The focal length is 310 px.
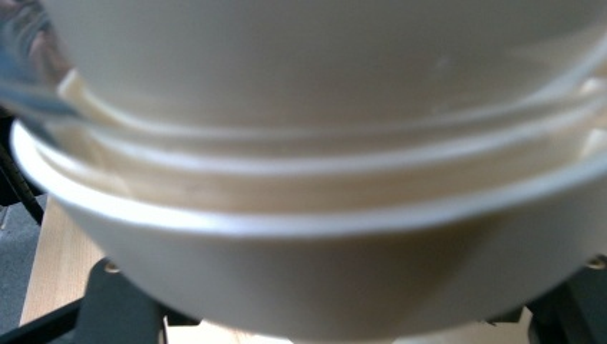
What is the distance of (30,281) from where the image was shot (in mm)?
259

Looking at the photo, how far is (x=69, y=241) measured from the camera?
290 millimetres

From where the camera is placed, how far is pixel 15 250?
48.91 inches

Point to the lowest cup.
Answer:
(301, 280)
